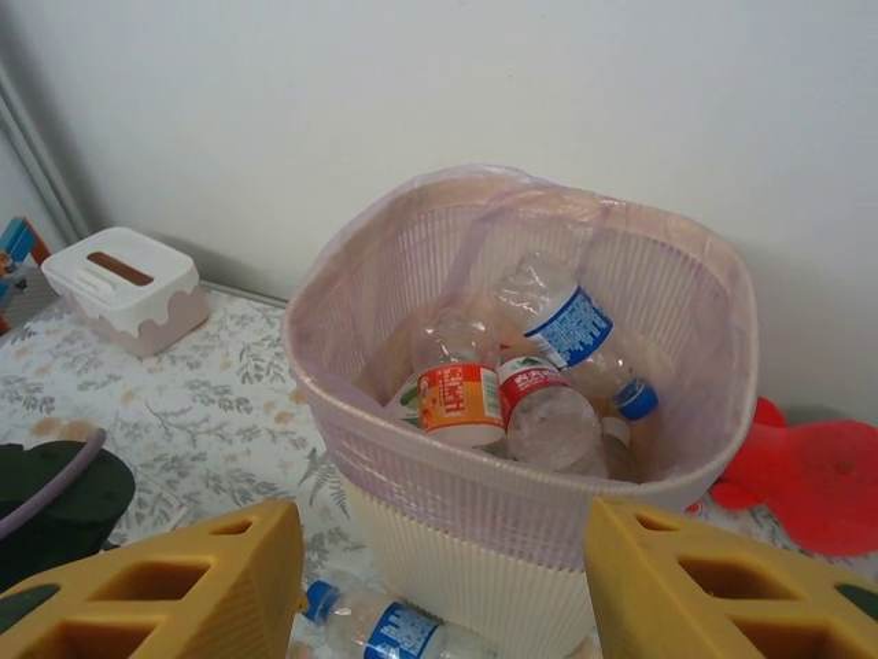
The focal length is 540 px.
Q1. In this image, how far are the gripper's fingertips from the orange-labelled bottle at (460, 398)? No need to be exact. Spell it out.
A1. Two hundred fifty-eight millimetres.

